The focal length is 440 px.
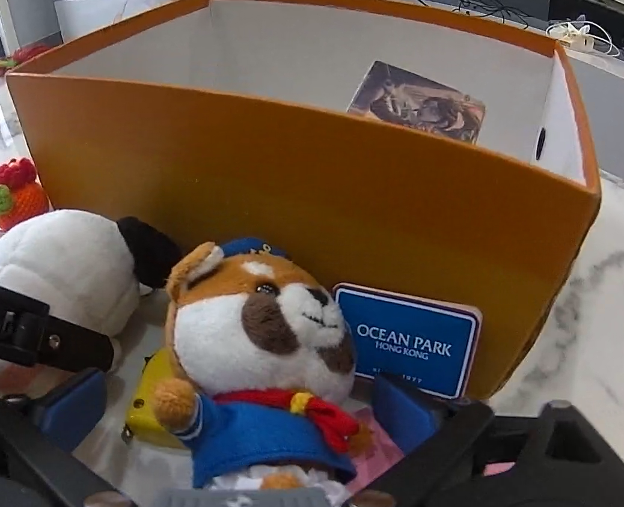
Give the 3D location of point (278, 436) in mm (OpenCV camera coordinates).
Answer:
(-7, 44, 103)

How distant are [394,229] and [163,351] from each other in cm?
10.8

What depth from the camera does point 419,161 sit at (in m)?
0.137

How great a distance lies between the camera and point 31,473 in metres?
0.057

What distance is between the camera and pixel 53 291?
0.497 feet

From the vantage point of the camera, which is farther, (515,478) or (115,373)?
(115,373)

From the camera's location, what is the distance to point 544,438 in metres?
0.076

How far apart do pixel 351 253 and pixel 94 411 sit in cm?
10.8

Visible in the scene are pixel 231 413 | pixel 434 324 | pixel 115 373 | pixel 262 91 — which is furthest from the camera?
pixel 262 91

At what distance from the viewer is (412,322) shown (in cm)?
16.7

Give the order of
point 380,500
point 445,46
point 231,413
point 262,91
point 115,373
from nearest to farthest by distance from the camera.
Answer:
point 380,500 → point 231,413 → point 115,373 → point 445,46 → point 262,91

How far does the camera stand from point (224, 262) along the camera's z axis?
151 mm

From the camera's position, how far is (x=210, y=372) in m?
0.125

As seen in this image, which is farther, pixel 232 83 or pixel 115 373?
pixel 232 83

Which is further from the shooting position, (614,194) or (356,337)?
(614,194)

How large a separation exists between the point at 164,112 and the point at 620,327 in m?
0.271

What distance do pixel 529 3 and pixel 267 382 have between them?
1593 mm

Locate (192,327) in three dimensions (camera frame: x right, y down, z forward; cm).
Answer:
(-3.5, 2.2, 13.0)

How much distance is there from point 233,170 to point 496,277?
10.6 centimetres

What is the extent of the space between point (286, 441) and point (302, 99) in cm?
32.3

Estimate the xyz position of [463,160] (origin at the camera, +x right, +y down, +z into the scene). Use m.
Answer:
(0.046, -0.028, 0.130)

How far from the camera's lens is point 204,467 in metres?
0.101

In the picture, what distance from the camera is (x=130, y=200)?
0.718ft
